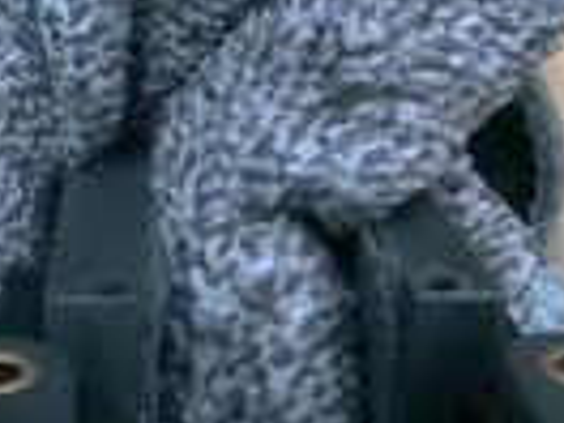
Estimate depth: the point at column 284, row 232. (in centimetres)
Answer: Around 8.2 cm.
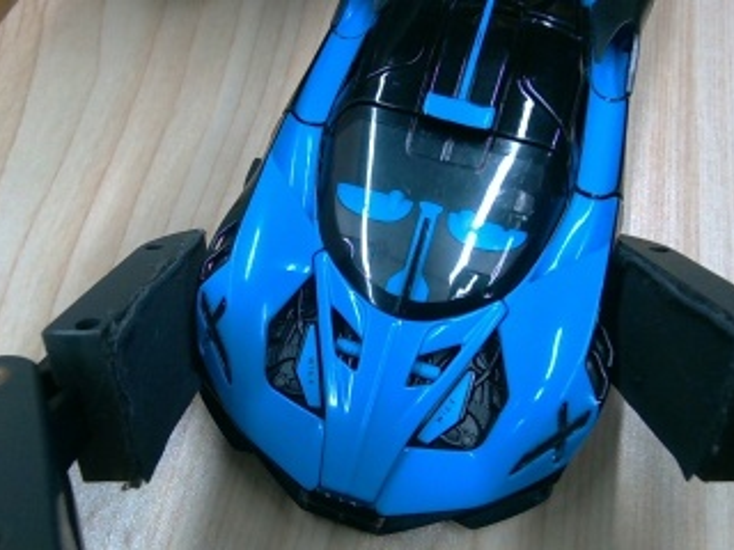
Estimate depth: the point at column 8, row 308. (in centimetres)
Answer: Around 10.4 cm.
